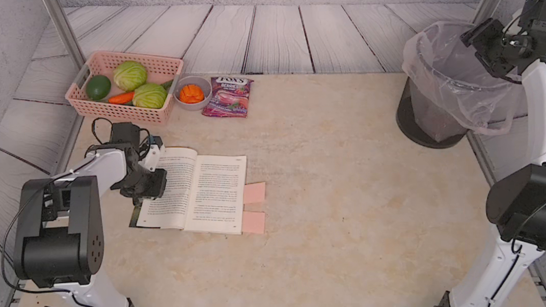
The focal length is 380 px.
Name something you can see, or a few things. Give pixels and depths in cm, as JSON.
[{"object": "purple snack packet", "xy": [228, 98], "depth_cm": 114.8}, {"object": "dark green avocado", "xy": [98, 86], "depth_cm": 115.8}, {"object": "orange carrot", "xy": [121, 98], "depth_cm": 114.4}, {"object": "small bowl with orange food", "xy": [191, 92], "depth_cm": 110.2}]
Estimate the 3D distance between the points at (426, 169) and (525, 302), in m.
0.338
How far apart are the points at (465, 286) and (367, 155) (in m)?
0.441
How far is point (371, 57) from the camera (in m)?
1.222
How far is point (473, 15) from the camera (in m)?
1.095
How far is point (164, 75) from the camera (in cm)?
121.4
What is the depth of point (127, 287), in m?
0.846
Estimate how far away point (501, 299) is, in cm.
60.2
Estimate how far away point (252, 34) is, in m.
1.153
